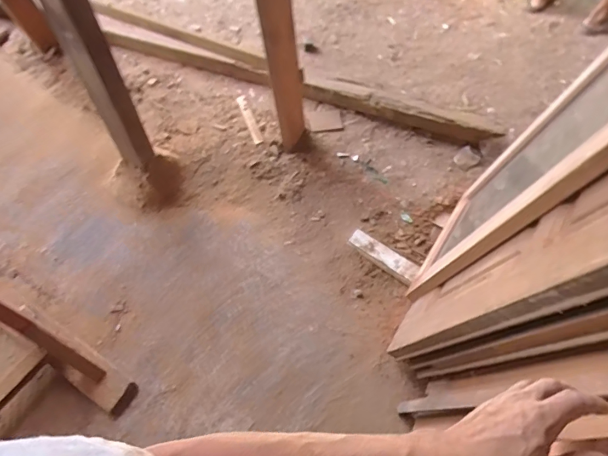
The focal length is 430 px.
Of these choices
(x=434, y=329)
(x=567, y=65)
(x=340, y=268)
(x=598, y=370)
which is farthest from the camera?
(x=567, y=65)

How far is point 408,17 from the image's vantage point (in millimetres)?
2297

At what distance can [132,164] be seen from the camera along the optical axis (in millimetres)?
1667

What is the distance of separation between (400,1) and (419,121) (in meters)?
1.005

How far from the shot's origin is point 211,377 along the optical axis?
4.485 feet

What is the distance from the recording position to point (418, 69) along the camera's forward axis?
2.028m

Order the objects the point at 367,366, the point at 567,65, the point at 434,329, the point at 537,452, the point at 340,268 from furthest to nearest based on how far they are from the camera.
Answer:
the point at 567,65 > the point at 340,268 > the point at 367,366 > the point at 434,329 > the point at 537,452

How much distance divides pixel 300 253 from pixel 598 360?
3.346 feet

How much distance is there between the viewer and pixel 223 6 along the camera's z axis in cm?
235.2

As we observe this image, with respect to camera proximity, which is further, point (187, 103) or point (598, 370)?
point (187, 103)

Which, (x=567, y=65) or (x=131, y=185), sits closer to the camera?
(x=131, y=185)

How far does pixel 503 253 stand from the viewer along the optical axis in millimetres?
928

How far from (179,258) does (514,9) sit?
86.15 inches

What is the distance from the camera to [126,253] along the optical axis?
157.3 cm

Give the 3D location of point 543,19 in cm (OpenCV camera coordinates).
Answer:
(124.7, -108.5, 223.6)

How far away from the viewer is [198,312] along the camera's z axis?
4.809ft

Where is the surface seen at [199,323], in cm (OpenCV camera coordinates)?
(-35.2, 32.2, 144.9)

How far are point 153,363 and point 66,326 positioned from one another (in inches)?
13.01

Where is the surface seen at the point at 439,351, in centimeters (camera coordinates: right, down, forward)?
(33.4, 30.4, 105.7)

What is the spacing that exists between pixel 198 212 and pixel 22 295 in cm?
67.2

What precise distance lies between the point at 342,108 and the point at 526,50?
0.986 m

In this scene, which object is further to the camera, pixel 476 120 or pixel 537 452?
pixel 476 120

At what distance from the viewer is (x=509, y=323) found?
2.574ft
